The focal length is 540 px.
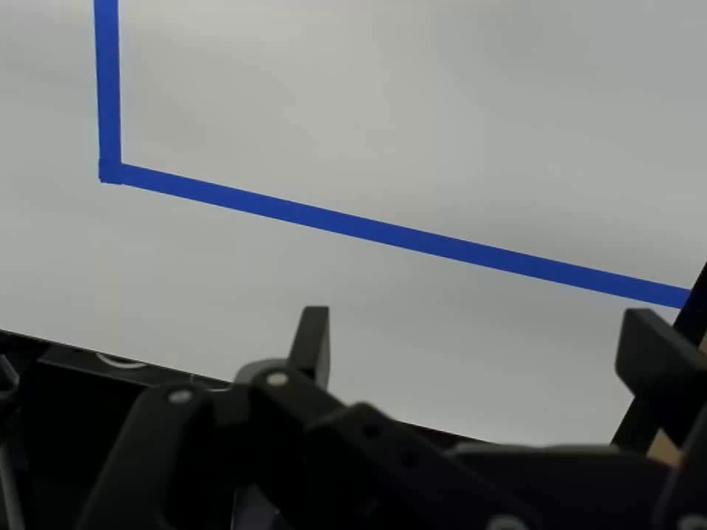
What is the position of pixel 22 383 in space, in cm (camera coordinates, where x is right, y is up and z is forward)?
(-62.8, -22.6, 104.6)

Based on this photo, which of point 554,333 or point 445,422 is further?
point 445,422

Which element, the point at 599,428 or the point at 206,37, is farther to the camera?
the point at 599,428

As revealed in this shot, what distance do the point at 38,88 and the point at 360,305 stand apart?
1.304 feet

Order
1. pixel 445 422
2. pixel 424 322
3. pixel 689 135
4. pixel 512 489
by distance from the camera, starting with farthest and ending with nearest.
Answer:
pixel 445 422, pixel 424 322, pixel 689 135, pixel 512 489

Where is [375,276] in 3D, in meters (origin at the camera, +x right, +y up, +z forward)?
(0.024, -0.012, 0.589)

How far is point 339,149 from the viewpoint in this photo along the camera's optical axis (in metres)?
0.534

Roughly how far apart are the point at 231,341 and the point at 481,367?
29.9cm

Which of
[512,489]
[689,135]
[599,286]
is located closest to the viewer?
[512,489]

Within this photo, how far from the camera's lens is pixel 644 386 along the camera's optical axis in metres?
0.143

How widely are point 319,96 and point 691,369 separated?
0.446 meters

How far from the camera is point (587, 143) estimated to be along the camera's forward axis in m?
0.495

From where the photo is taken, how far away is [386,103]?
0.508m

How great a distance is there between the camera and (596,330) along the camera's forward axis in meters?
0.576

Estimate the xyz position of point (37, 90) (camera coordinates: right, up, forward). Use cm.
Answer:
(-31.8, 17.7, 55.6)

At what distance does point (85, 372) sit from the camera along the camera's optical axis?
100.1 centimetres

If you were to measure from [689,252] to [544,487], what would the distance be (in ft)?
1.747

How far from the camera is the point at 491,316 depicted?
1.932 feet

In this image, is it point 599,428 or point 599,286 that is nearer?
point 599,286

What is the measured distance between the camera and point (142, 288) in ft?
2.119

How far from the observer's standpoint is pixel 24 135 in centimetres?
58.0

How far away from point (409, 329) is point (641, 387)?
47.0cm

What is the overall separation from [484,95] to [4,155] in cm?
50.9
